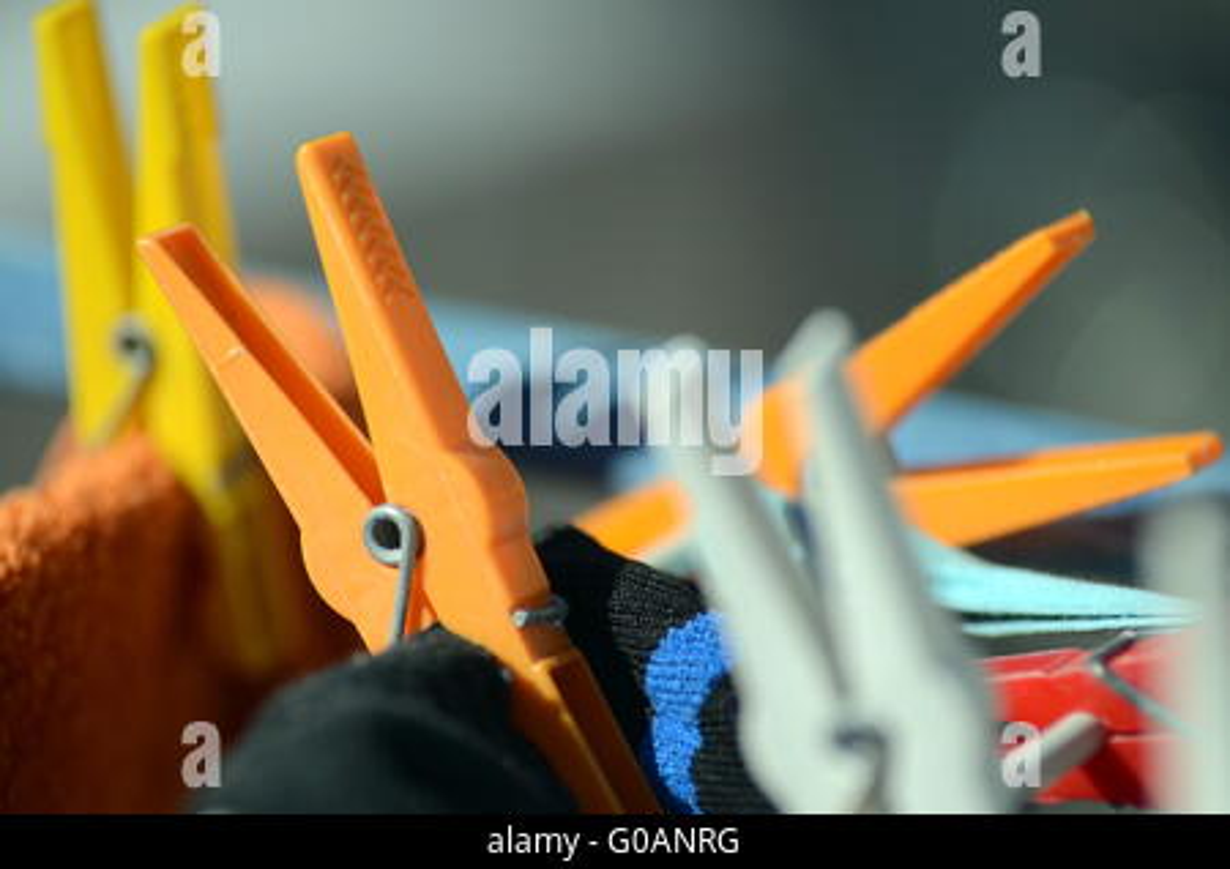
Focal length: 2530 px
5 inches — is the white clothespin at (892, 613) closer than that to the camera?

No.

Please report the distance between the lens and pixel (430, 422). Answer in a sentence.

I'd estimate 11.9 inches.

Estimate depth: the grey clothespin at (832, 621). Tell me briefly.

About 10.2 inches from the camera.

Which one is more in the foreground, pixel (755, 613) or pixel (102, 515)? Answer in a sentence.

Pretty sure it's pixel (755, 613).

How far away from the viewer does pixel (394, 315) sit? Answer in a sentence.

It's 12.0 inches away.

I'd like to know the distance between the white clothespin at (892, 613) and the grey clothespin at (832, 621). Tell me briefly.

Around 0.6 inches, point to point.

